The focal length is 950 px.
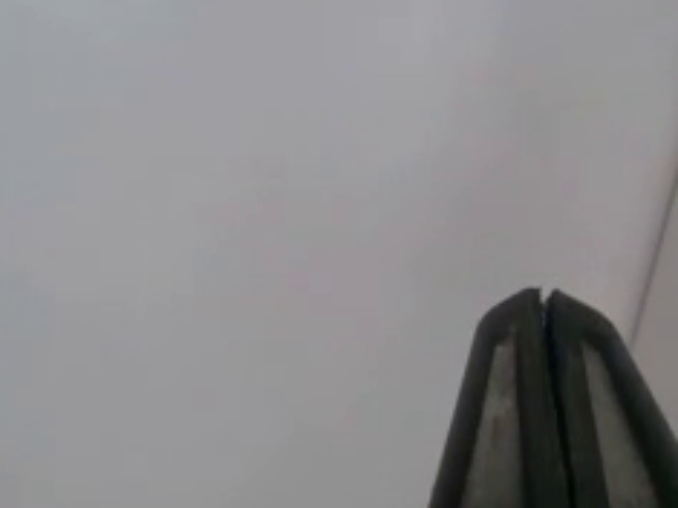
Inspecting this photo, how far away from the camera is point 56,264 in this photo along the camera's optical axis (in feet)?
2.18

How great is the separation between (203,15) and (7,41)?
0.12 meters

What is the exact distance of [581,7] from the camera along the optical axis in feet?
1.75

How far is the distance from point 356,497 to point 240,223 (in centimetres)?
26.9

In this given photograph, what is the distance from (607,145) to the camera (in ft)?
1.88

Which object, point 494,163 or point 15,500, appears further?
point 15,500

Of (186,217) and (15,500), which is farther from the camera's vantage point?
(15,500)

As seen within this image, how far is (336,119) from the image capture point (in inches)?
23.07

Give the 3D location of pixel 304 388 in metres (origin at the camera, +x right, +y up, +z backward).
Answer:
(-0.024, -0.100, -0.706)

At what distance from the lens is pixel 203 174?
617 mm

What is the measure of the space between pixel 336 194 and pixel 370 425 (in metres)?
0.20

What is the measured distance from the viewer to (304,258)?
0.64 meters

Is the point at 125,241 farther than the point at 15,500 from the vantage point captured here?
No

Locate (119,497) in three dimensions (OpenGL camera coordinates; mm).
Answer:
(-179, -202, -791)

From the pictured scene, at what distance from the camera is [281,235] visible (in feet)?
2.08

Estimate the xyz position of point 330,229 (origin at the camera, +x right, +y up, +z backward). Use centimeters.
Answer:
(-0.4, 1.5, -62.8)

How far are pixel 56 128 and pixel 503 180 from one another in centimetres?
27.4

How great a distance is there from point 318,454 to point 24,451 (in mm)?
232

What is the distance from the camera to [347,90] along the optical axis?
57.6 cm

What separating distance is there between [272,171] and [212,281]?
9.7 centimetres

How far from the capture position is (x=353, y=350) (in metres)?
0.68
